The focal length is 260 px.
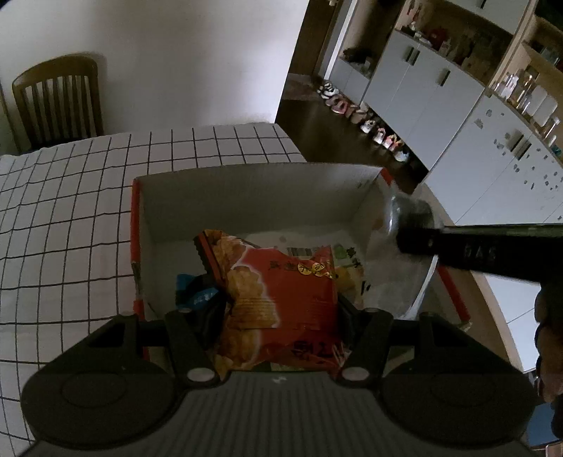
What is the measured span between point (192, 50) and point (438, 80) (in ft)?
5.298

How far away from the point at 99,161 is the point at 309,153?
155.4cm

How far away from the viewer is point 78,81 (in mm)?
614

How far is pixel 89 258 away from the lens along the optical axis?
25.6 cm

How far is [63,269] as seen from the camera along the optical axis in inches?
9.30

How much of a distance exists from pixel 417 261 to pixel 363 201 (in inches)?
6.98

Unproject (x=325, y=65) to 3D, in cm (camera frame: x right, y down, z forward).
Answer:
(50.9, -183.4, 240.8)

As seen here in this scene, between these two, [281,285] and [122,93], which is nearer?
[281,285]

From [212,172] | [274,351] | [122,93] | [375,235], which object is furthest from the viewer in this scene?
[122,93]

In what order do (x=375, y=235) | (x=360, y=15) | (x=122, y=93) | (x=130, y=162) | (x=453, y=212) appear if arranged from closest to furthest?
(x=375, y=235) < (x=130, y=162) < (x=122, y=93) < (x=453, y=212) < (x=360, y=15)

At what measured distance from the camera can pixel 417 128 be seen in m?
1.671

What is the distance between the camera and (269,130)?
47.2 cm

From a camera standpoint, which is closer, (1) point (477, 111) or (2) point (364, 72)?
(1) point (477, 111)

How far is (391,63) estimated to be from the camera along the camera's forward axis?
66.61 inches

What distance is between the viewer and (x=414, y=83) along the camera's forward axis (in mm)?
1565

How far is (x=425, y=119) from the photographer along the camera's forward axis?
158.4 centimetres

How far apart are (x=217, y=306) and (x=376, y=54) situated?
2881 millimetres

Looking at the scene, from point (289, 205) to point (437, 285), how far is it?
0.621ft

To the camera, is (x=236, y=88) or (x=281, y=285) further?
(x=236, y=88)

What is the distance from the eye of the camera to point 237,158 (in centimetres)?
40.6

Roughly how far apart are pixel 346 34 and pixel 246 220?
280.2 centimetres

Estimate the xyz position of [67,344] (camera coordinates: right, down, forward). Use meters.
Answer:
(-0.223, 0.116, 0.193)

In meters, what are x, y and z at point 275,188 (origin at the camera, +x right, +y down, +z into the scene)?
(-0.004, -0.049, 0.277)
